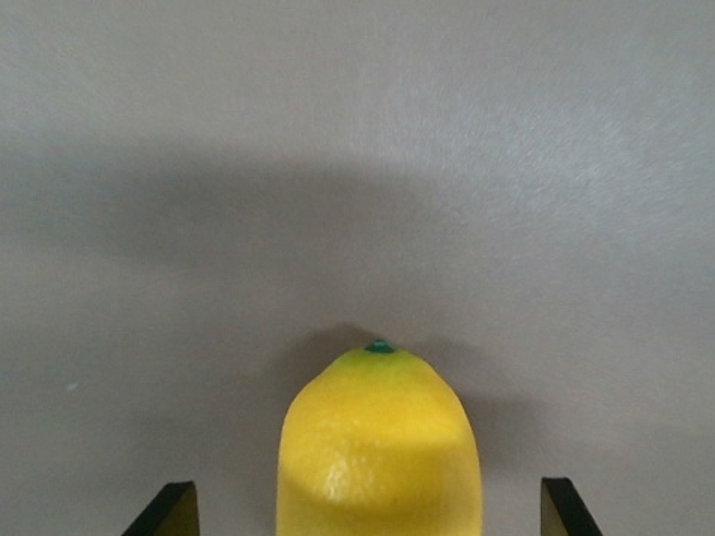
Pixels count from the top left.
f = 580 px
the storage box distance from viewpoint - Not in this picture
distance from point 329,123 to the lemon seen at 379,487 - 0.113 meters
